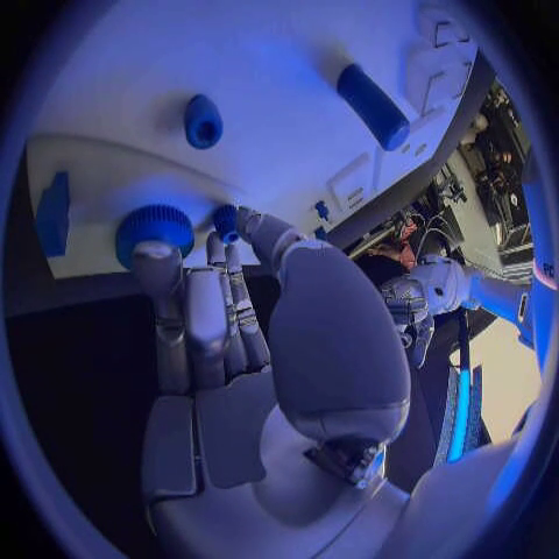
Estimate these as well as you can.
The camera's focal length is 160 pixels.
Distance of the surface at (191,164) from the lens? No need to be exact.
The surface at (191,164) sits about 72 mm away.

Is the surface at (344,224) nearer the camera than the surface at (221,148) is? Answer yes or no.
No.

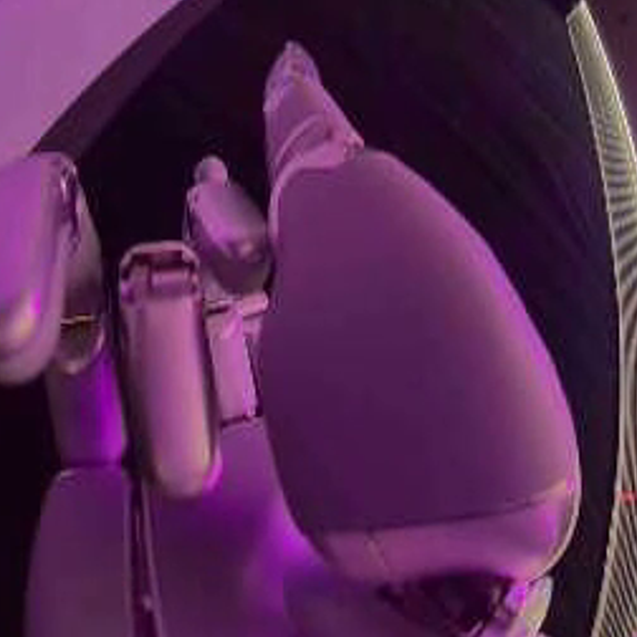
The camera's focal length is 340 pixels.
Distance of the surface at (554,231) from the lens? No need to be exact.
The surface at (554,231) sits about 1095 mm away.

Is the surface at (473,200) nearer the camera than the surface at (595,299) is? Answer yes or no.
Yes.

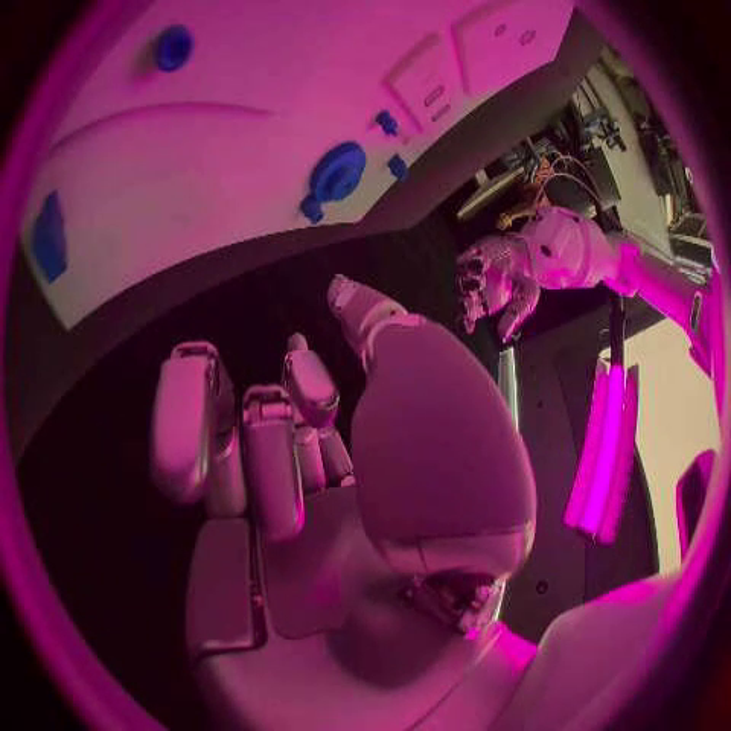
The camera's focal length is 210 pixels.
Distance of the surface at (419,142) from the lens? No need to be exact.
The surface at (419,142) sits about 202 mm away.

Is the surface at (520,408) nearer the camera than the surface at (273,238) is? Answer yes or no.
No.

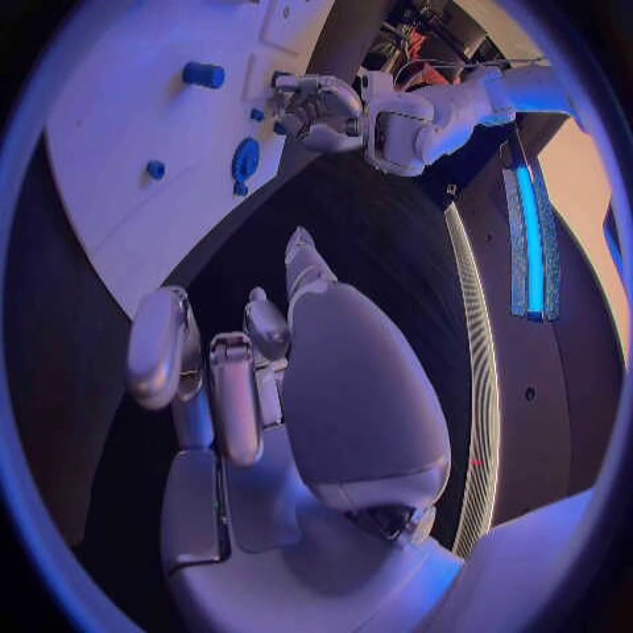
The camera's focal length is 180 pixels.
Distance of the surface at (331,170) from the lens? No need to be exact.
The surface at (331,170) sits about 1270 mm away.

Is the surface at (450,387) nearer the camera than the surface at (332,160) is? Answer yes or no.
Yes.

